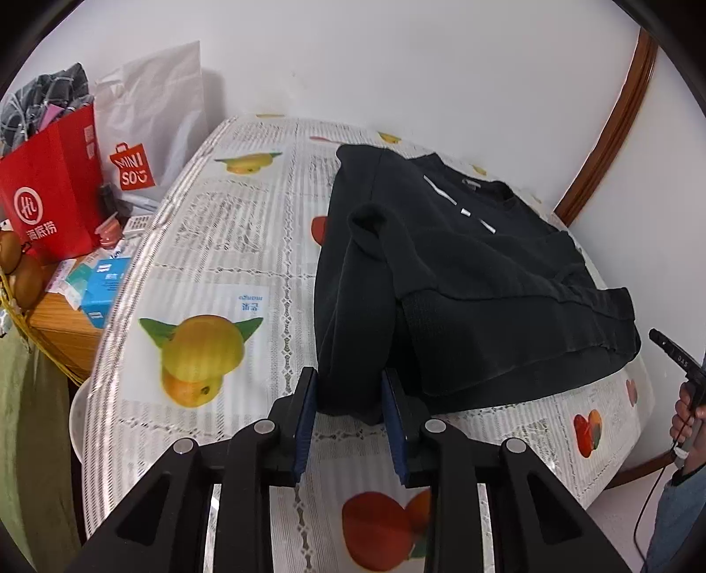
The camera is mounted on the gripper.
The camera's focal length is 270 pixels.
Q1. Under 1000 millimeters from the camera, pixel <459, 158>?
A1. yes

Q2. Compared with pixel <280, 465>, is pixel <372, 222> closer to the camera?
A2. no

Q3. Which one's nearer, pixel <547, 144> or pixel <279, 322>?
A3. pixel <279, 322>

Q4. hey which is further back, pixel <230, 200> or pixel <269, 349>
A4. pixel <230, 200>

Q5. Quick check: how far is pixel <279, 322> from pixel <459, 158> (mm)? Number only.
A5. 573

Q6. how far apart pixel <269, 349> and pixel <547, 144>
[mm] Number only.
A6. 751

